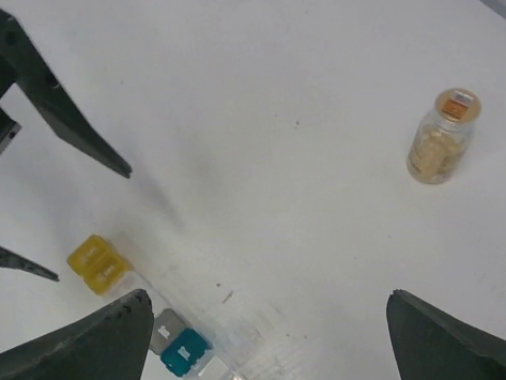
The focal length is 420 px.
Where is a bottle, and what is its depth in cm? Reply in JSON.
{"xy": [445, 133], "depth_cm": 36.9}
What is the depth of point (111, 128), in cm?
50.3
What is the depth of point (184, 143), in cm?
48.5
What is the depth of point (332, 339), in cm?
39.0
